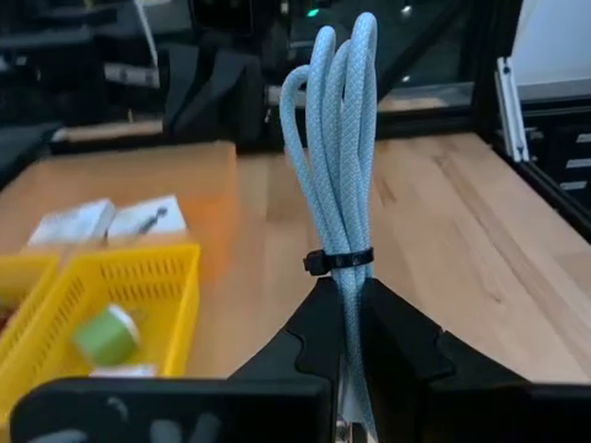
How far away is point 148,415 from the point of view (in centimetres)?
3.6

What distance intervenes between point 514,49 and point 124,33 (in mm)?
525

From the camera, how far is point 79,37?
0.844 m

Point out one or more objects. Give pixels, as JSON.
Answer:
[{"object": "pale blue cord", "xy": [331, 135]}]

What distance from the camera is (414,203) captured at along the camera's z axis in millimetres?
465

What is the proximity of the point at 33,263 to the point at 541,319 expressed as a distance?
427 mm

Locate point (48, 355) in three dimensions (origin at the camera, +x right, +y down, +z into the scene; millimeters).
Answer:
(-179, 97, 286)

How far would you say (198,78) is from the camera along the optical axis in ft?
0.801

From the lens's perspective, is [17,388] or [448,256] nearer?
[17,388]

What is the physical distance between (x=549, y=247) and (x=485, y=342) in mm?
148

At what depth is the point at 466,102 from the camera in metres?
0.648

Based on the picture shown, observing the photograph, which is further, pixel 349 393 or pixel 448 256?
pixel 448 256

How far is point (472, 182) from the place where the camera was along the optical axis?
495 millimetres

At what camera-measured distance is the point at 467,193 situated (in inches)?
18.69

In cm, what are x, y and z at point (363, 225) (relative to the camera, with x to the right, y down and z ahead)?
(1.6, 0.1, 9.6)

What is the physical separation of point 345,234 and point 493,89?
0.586 m

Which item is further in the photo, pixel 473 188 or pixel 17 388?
pixel 473 188

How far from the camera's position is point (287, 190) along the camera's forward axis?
0.514m
